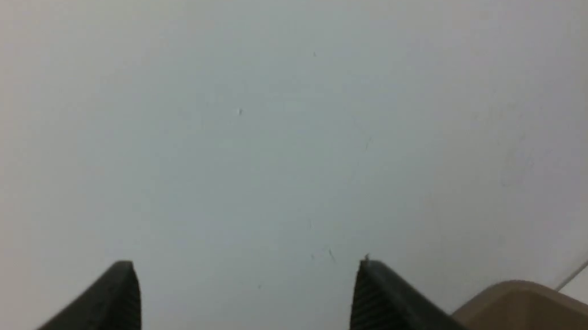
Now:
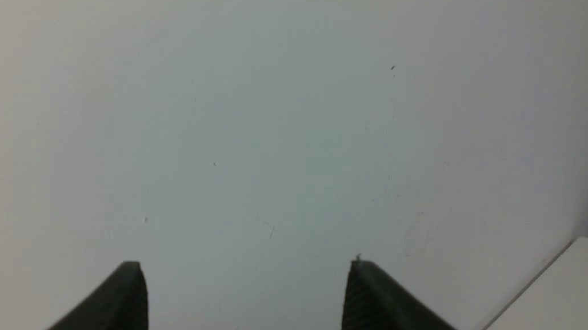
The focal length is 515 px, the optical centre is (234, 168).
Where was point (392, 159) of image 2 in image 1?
[500, 70]
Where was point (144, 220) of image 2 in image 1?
[239, 112]
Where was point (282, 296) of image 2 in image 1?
[374, 214]
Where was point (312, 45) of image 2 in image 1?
out of view
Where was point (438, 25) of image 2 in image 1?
out of view
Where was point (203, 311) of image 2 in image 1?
[294, 221]
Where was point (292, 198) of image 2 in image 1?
[393, 105]
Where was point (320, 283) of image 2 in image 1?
[414, 204]
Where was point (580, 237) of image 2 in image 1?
out of view
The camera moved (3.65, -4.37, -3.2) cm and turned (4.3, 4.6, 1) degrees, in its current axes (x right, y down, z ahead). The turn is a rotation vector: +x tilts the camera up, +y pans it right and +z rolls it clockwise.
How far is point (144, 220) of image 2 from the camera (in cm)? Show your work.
Same point in image 1: (239, 112)
Lens distortion: small
Corrected for the turn = (239, 112) rotated by (-4.3, -4.6, -1) degrees = (197, 151)
Shift in y = 151 - 220 = -69 px
Pixels from centre = 151 - 168 = -17 px
Depth = (focal length * move down - pixels from centre * move ahead) / shift = (515 * (-4.37) - (-17) * (-3.2)) / (-69) = (-2250.55 - 54.4) / (-69) = -2304.95 / (-69) = 33.4 cm
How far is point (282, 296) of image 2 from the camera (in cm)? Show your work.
Same point in image 1: (374, 214)
Lens distortion: small
Corrected for the turn = (374, 214) rotated by (-4.3, -4.6, -1) degrees = (333, 250)
Shift in x = 333 - 282 = 51 px
Pixels from centre = 333 - 234 = 99 px
Depth = (focal length * move right - pixels from centre * move ahead) / shift = (515 * 3.65 - 99 * (-3.2)) / 51 = (1879.75 - (-316.8)) / 51 = 2196.55 / 51 = 43.1 cm
